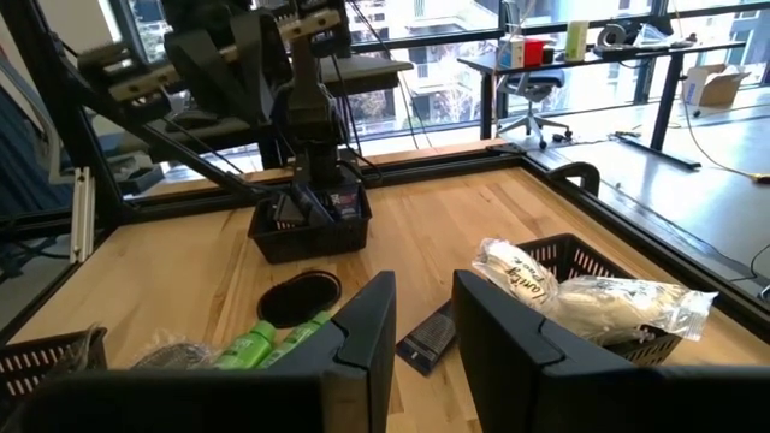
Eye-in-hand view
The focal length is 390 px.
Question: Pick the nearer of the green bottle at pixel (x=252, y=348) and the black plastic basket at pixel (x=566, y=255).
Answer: green bottle

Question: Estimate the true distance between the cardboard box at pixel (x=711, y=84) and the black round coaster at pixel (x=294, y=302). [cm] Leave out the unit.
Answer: 433.9

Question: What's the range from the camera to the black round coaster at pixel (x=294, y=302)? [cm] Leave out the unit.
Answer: 42.8

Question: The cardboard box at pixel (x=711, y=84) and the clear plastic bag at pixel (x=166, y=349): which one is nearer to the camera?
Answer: clear plastic bag

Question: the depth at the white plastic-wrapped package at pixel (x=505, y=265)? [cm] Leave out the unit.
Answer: 34.0

